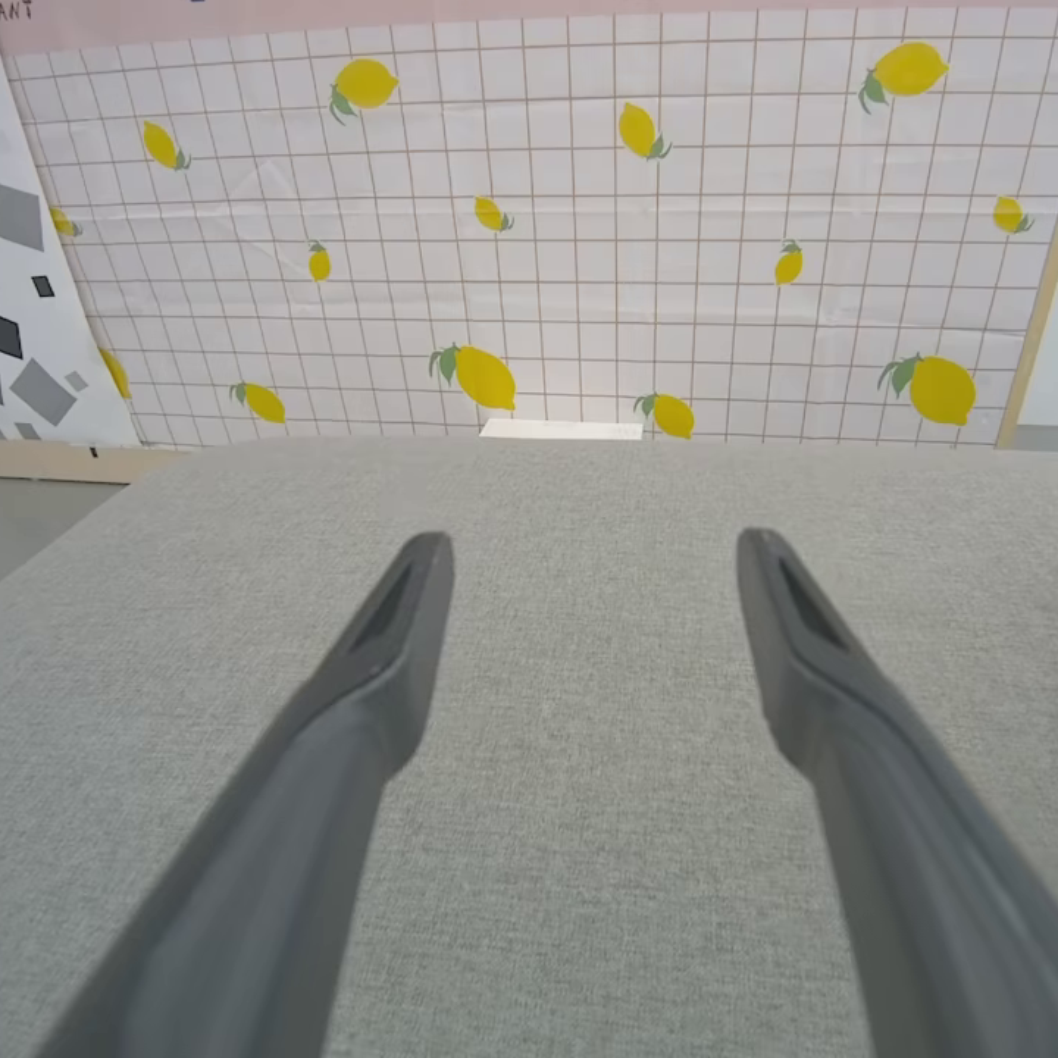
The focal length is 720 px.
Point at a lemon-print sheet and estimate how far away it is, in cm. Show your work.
Pixel: (681, 222)
Opposite edges: (53, 223), (1055, 223)
Size in pixels = 1055 − 53 = 1002 px
Physical size ≈ 124.2 cm
Distance = focal length × physical size / size in pixels = 720 × 124.2 / 1002 = 89.2 cm
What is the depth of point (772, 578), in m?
0.107
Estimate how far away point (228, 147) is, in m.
0.873
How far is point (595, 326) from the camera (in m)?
0.921
